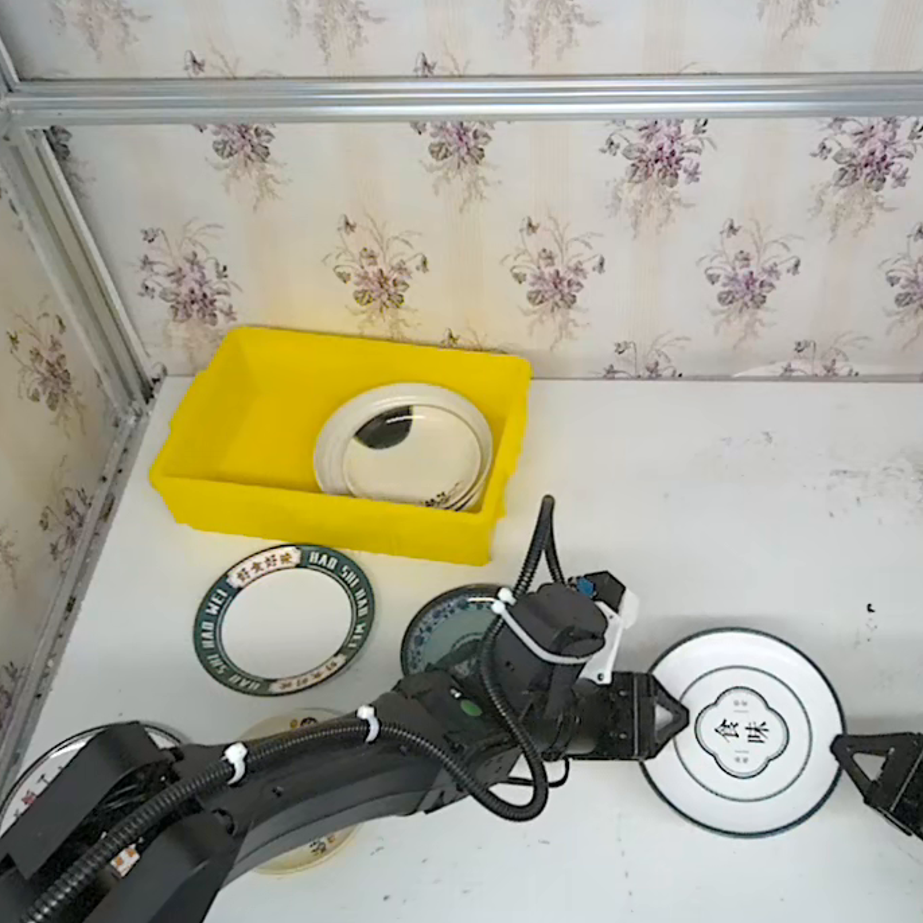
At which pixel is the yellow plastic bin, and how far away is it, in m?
(373, 446), 1.114 m
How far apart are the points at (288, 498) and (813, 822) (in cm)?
61.8
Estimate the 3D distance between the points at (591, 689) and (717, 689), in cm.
15.7
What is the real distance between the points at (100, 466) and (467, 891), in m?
0.709
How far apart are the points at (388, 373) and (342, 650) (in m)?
0.382
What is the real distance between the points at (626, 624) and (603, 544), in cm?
30.0
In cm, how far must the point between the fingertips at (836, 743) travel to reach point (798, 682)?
6.0
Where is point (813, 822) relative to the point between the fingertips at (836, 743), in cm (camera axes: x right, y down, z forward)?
-2.8, 5.3, -3.8
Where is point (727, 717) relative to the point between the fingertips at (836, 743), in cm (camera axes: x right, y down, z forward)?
-8.7, -1.5, 2.5
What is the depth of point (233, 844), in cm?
44.6
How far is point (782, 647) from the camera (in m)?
0.867
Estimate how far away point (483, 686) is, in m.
0.663
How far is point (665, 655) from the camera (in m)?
0.859
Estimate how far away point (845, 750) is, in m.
0.807
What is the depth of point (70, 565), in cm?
110.4
